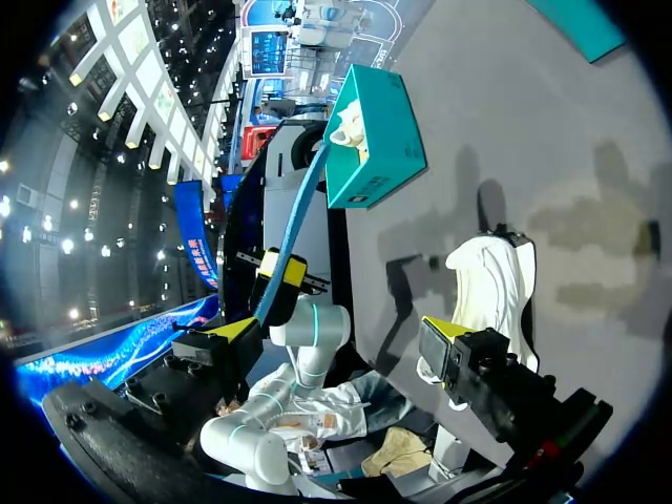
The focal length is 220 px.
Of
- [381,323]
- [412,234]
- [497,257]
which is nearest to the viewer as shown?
[497,257]

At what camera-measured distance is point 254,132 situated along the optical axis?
5.394 metres

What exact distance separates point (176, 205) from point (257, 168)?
4.107 meters

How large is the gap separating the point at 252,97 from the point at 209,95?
1.488 metres

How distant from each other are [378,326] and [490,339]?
0.726m

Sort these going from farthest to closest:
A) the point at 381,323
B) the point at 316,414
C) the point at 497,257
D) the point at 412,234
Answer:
1. the point at 316,414
2. the point at 381,323
3. the point at 412,234
4. the point at 497,257

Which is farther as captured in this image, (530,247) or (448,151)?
(448,151)

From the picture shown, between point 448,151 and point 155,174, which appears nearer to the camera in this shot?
point 448,151

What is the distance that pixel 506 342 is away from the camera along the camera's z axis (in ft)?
0.195

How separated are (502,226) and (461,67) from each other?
0.303m

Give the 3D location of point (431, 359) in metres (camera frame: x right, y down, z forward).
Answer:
(0.043, 0.057, 0.090)

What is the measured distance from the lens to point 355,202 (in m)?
0.693

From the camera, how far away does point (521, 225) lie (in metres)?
0.237

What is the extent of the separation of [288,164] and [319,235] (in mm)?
1032

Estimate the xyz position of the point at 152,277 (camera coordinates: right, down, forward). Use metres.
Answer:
(-4.837, 0.920, 4.155)

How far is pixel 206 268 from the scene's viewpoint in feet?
17.282

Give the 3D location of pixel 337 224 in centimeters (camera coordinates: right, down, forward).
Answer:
(-4.6, -23.1, 288.0)

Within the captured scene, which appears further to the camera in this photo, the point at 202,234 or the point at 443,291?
the point at 202,234

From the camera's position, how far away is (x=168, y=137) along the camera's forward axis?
416.4cm

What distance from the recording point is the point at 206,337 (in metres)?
0.071

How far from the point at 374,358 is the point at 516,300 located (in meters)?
0.683

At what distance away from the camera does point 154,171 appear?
4.059 meters

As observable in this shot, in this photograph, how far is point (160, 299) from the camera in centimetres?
438.0
